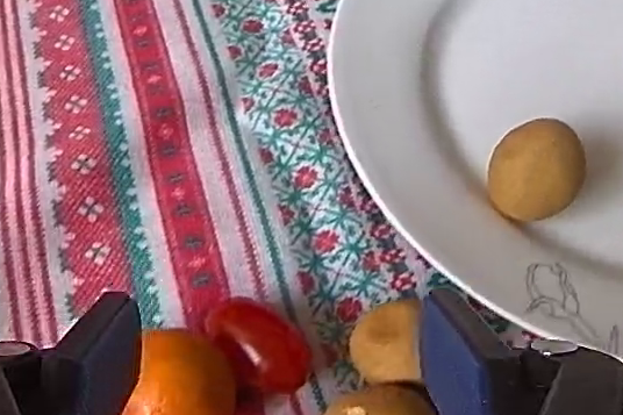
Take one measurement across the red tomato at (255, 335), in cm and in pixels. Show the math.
Physical size ≈ 2.9 cm
Opposite edges: (231, 298), (293, 392)
Apparent size = √((293 - 231)² + (392 - 298)²) = 113 px
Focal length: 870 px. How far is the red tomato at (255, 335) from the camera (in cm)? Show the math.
Distance = focal length × physical size / apparent size = 870 × 2.9 / 113 = 22.3 cm
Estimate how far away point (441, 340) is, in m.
0.12
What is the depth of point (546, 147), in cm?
23.4
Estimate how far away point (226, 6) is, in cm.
31.0
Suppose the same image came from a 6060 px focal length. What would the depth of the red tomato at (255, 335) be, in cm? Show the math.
Distance = focal length × physical size / apparent size = 6060 × 2.9 / 113 = 155.5 cm
